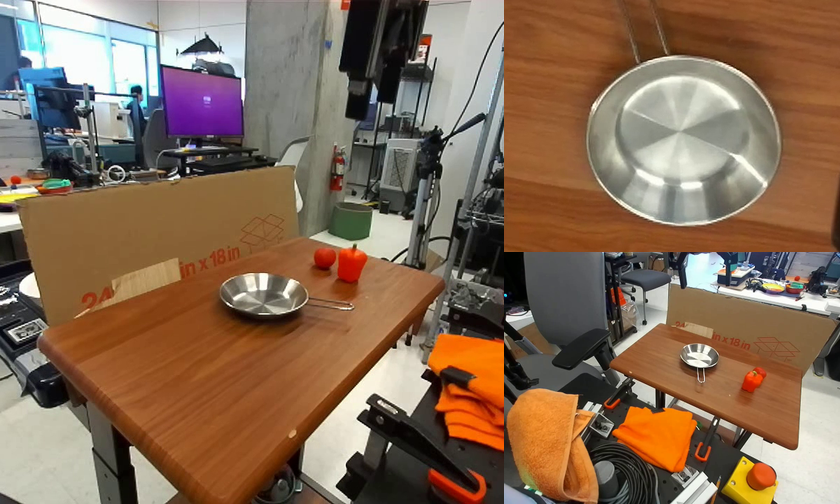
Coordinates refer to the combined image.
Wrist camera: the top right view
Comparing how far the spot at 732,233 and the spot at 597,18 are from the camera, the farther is the spot at 732,233.
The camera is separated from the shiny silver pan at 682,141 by 47 cm.
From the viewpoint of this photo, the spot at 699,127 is 46 cm away.
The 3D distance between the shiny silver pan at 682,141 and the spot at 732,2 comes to 11 cm.
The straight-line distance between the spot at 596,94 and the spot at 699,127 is 8 cm.
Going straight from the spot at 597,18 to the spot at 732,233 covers 20 cm.
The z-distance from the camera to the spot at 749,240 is 51 cm.
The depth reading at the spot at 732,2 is 43 cm.
